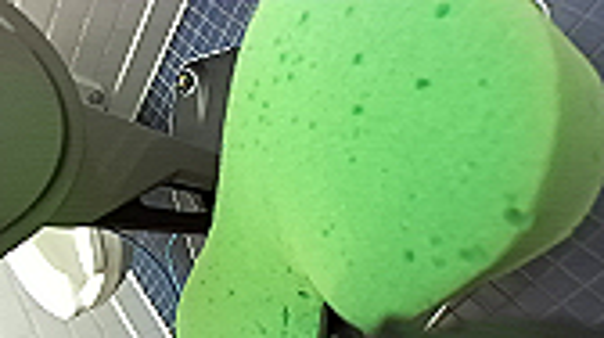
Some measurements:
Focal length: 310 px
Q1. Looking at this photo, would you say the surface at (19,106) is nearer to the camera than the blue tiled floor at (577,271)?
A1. yes

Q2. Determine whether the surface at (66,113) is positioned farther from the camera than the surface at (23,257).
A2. no

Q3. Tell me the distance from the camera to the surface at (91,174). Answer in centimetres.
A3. 19.7

